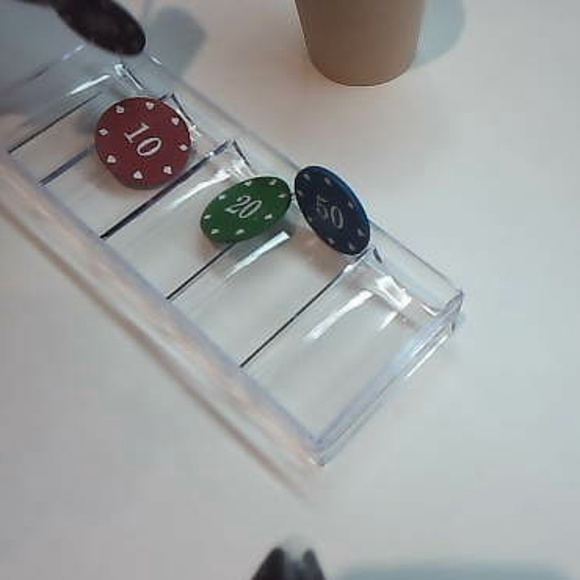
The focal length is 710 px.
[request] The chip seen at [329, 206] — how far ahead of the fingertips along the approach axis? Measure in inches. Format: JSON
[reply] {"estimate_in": 7.1}
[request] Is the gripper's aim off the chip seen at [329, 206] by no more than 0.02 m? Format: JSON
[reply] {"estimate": false}
